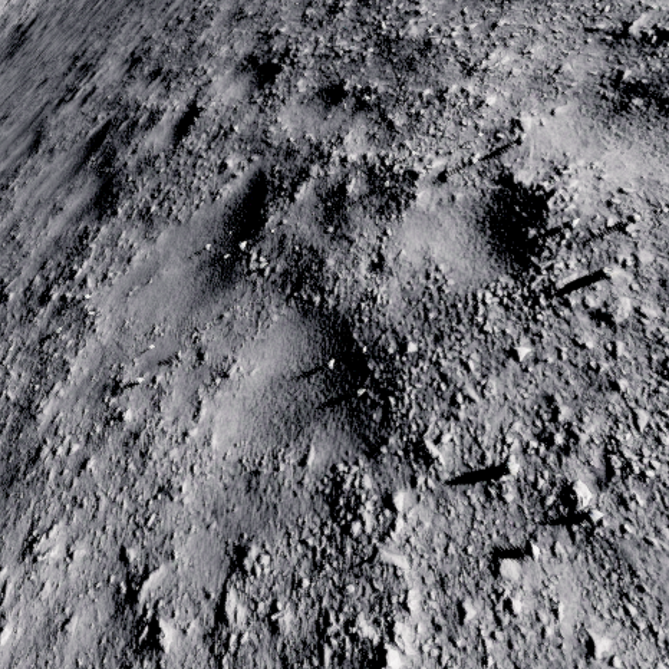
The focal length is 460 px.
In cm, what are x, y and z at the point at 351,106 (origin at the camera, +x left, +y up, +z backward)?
(-14, 179, -368)

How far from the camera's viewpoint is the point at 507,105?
2.88 m

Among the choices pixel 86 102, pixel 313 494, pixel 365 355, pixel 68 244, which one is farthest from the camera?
pixel 86 102

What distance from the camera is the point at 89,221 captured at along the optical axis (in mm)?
4863

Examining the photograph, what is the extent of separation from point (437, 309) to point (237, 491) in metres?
1.33

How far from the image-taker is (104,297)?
382cm

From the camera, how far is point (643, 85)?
2499mm

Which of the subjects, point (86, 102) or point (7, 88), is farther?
point (7, 88)

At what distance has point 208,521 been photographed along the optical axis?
2215 mm

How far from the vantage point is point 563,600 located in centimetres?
146

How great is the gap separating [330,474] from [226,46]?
592 centimetres

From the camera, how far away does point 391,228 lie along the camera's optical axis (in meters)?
2.74

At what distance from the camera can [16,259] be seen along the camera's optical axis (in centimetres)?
528

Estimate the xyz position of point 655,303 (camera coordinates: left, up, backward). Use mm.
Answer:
(-1315, 123, -1846)

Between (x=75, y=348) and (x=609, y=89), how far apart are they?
13.0 feet

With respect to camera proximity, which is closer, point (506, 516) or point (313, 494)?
point (506, 516)

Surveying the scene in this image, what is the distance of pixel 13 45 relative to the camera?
1793cm

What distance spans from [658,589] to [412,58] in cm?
375

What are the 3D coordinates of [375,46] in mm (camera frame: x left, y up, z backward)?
(-362, 2489, -4054)

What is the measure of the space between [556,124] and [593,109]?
20 centimetres

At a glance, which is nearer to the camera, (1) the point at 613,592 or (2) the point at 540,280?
(1) the point at 613,592

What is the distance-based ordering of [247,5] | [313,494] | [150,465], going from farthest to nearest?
1. [247,5]
2. [150,465]
3. [313,494]

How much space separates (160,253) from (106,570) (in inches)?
93.7
